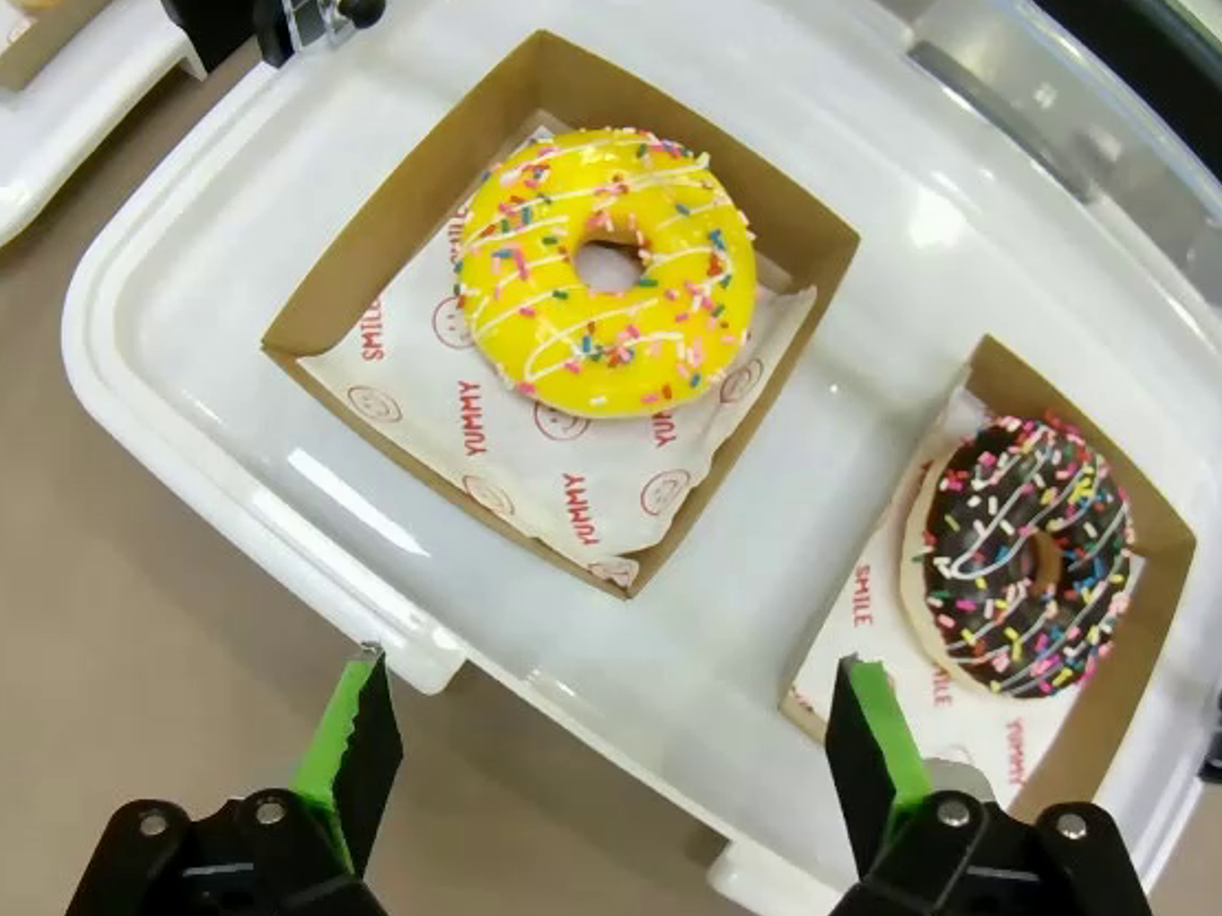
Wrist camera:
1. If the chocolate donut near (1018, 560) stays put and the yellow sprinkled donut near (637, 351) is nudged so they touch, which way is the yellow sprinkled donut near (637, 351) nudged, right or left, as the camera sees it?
right
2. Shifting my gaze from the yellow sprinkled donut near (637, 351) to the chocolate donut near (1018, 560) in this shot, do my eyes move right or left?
right
